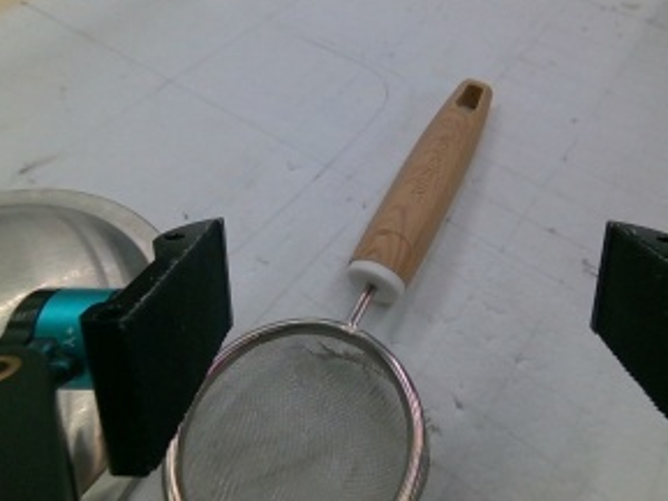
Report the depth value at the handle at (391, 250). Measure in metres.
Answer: 0.16 metres
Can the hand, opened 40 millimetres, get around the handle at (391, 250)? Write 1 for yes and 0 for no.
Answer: 1
